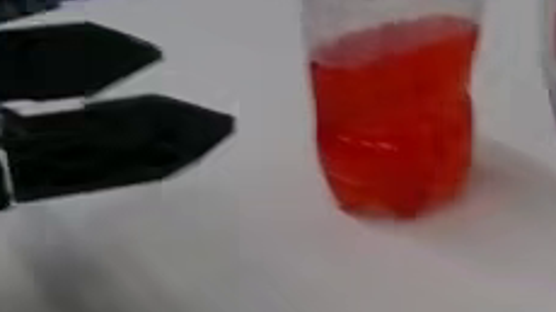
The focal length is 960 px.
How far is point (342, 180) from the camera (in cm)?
38.2
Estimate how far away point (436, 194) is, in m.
0.385
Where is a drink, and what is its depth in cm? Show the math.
Position in the image: (392, 83)
Endpoints: (317, 117), (470, 117)
Size in pixels = 470 - 317 = 153 px
Physical size ≈ 6.0 cm
Depth = focal length * physical size / size in pixels = 960 * 6.0 / 153 = 37.6 cm
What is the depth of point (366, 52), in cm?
33.9
